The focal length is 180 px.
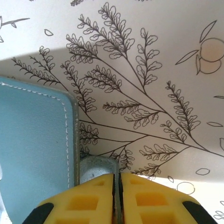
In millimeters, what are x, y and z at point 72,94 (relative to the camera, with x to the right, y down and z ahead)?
(-19, -8, 87)

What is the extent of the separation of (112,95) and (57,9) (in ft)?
0.142

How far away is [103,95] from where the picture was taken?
0.086m

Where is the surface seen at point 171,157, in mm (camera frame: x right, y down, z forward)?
(30, 23, 90)

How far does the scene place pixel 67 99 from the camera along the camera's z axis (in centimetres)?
8.2

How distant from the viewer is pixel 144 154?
0.306 ft

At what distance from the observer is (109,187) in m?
0.073

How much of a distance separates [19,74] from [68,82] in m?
0.027

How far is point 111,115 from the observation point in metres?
0.089

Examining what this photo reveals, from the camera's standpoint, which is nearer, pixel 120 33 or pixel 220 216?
pixel 120 33

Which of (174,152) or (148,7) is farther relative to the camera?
(174,152)

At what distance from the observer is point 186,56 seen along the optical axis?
7.1 centimetres

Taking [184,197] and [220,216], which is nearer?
[184,197]

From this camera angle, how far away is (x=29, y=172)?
99mm

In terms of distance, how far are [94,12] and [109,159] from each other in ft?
0.233

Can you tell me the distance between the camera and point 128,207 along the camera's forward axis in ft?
0.194

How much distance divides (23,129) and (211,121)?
0.292ft
